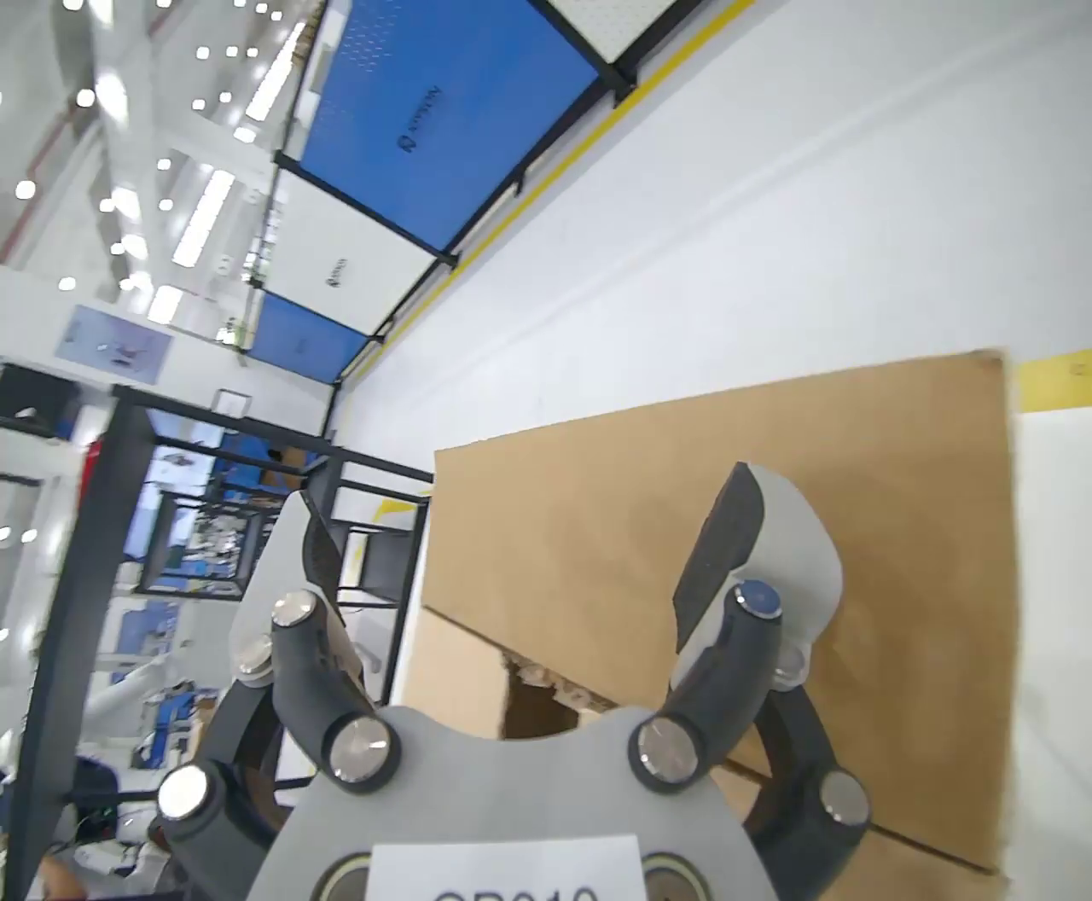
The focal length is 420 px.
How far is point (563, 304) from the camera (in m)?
1.62
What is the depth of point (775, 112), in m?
1.09
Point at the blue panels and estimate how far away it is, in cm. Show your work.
Location: (444, 120)
Endpoints: (339, 43), (531, 157)
Span in the image = sqrt((531 - 339)^2 + (157 - 43)^2) = 223 px
Physical span ≈ 93.4 cm
Distance = focal length * physical span / span in the image = 420 * 93.4 / 223 = 175.9 cm
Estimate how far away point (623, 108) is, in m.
1.69
